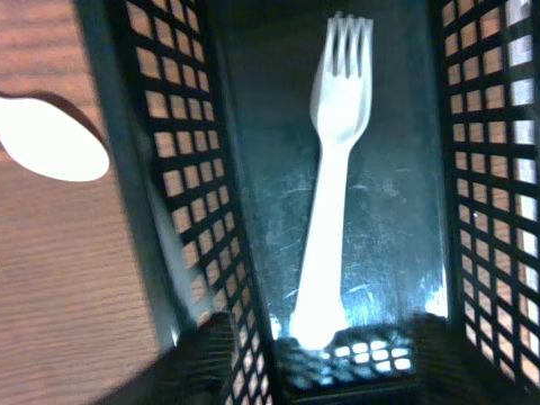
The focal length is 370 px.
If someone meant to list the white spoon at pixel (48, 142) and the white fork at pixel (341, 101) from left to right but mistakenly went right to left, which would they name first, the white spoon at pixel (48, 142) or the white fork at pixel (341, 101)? the white fork
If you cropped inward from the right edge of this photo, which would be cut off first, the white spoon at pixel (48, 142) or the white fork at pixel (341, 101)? the white fork
